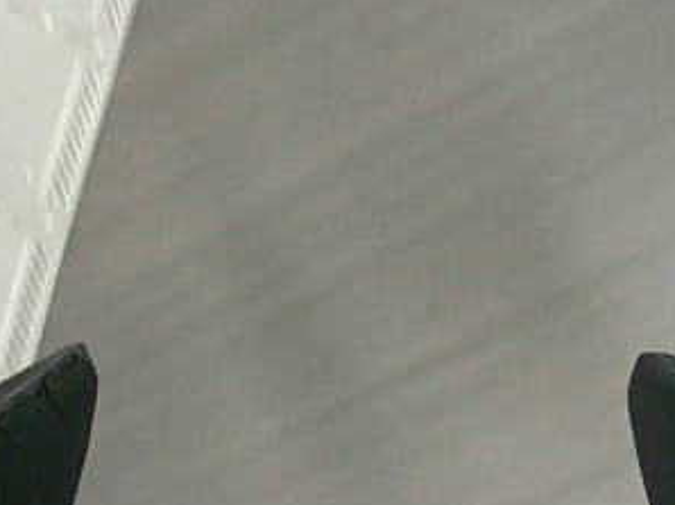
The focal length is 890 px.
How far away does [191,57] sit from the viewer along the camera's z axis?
397mm

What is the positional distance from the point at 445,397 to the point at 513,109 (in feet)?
0.386

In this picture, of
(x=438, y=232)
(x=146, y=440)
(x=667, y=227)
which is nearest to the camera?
(x=667, y=227)

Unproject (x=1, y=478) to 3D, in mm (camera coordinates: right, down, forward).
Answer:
(-42, 28, 113)

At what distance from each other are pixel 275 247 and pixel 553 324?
12.0 centimetres

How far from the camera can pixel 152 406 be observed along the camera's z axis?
392 mm

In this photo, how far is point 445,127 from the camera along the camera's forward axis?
359 mm

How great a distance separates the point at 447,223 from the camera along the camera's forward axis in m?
0.356

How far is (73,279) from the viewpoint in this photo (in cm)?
40.8

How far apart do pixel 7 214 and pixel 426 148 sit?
6.78 inches

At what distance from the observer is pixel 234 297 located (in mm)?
383

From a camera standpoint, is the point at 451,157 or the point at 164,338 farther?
the point at 164,338

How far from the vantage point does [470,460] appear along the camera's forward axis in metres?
0.348

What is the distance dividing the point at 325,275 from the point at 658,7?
0.555 ft

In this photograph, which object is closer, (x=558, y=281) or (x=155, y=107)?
(x=558, y=281)

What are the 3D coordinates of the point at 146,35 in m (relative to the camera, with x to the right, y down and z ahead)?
(-0.085, -0.097, 0.404)

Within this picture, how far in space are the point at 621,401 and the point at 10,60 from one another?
0.266 metres

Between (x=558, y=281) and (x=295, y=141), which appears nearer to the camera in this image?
(x=558, y=281)

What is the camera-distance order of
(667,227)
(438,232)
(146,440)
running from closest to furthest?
(667,227) → (438,232) → (146,440)

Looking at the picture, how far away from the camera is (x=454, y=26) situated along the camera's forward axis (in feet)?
1.184

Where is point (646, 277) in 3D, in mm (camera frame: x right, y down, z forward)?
(117, 9, 331)

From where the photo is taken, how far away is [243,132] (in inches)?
15.22

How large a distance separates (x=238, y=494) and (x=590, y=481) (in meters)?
0.145
